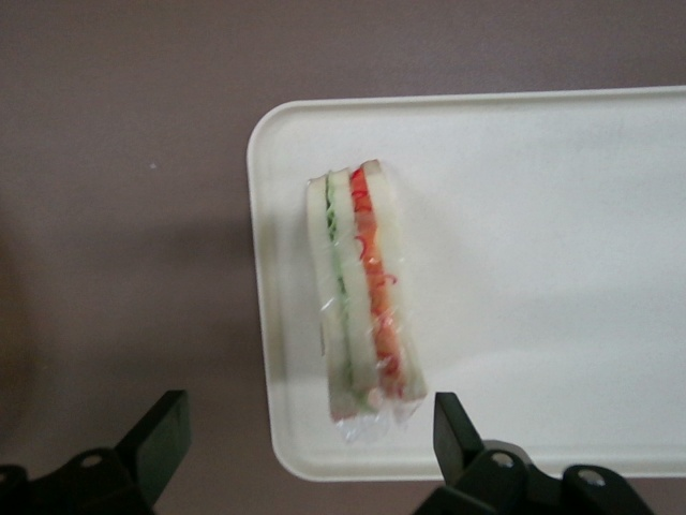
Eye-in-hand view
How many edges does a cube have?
A cube has twelve edges.
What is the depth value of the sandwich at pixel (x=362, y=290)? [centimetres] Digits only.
21.8
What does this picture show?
It shows a wrapped sandwich with green and red fillings on a white tray, with a dark gripper at the bottom of the view.
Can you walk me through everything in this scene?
A sandwich in clear wrapping lies near the left end of a white tray with rounded corners. The tray rests on a plain brownish surface and runs out of view on the right. Two dark gripper fingers reach in from the bottom edge.
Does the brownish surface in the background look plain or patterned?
Plain, with no clear pattern
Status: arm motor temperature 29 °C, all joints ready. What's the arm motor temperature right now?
29 °C
